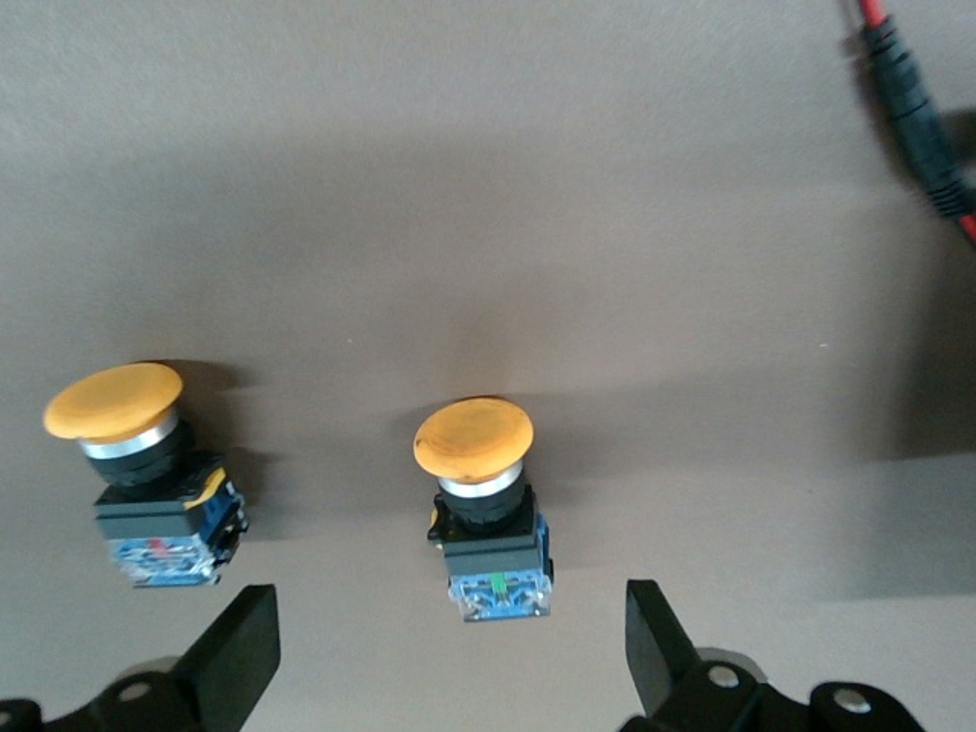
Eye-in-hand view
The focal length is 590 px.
To guard the yellow-capped button at (479, 435) against a sideways collision with the black connector, on which side of the yellow-capped button at (479, 435) should a bumper go, left or right?
right
If the yellow-capped button at (479, 435) were turned to face toward the black connector, which way would it face in the image, right or left?
right
Scanning this photo from top to bottom, which do you reach first, the black connector or the yellow-capped button at (479, 435)?
the black connector
